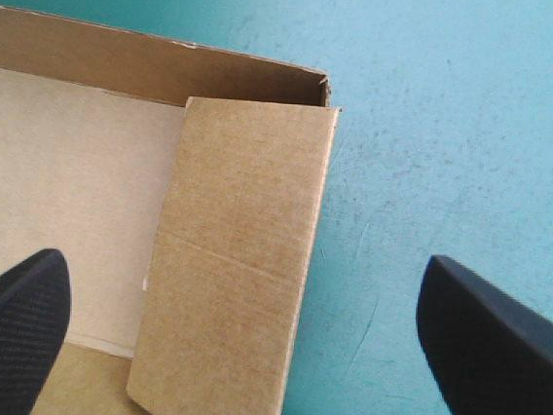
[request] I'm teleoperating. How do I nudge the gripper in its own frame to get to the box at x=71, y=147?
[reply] left by 12.7 centimeters; down by 4.5 centimeters; forward by 23.3 centimeters
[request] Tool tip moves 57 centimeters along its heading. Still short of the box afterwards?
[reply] no
